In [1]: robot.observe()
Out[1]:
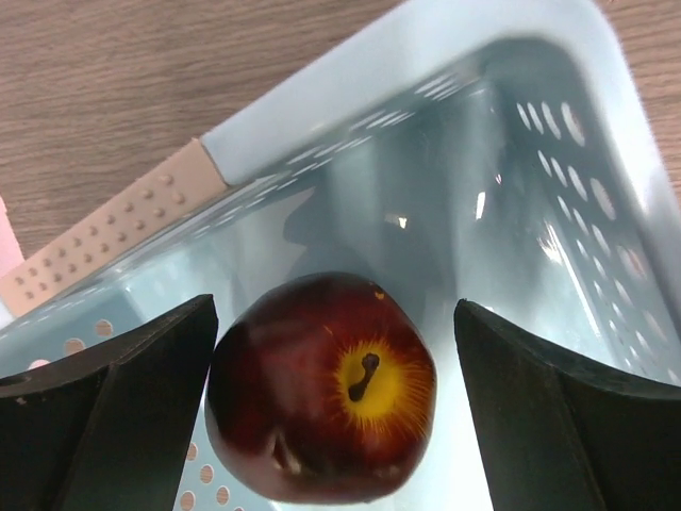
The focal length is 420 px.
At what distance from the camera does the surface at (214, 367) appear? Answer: 13 centimeters
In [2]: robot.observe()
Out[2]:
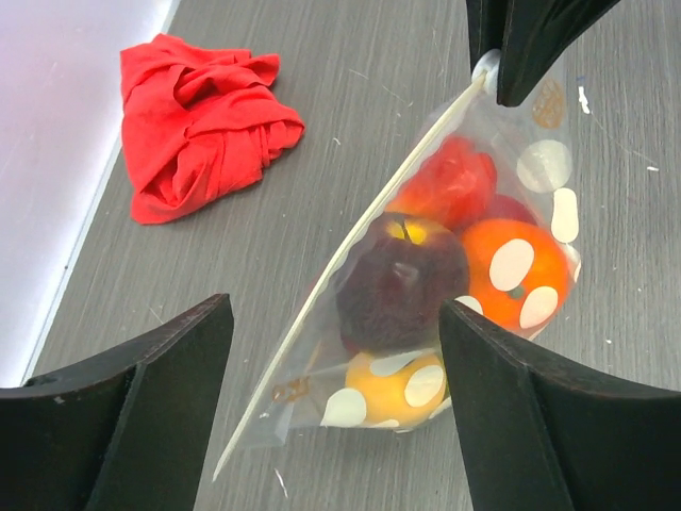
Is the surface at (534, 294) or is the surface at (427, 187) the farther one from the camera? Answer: The surface at (534, 294)
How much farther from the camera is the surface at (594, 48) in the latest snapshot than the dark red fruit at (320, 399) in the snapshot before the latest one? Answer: 30 centimeters
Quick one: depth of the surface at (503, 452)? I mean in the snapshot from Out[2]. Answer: 9 centimeters
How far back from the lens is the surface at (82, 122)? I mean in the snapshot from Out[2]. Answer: 54 centimeters
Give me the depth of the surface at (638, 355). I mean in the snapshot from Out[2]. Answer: 32 centimeters
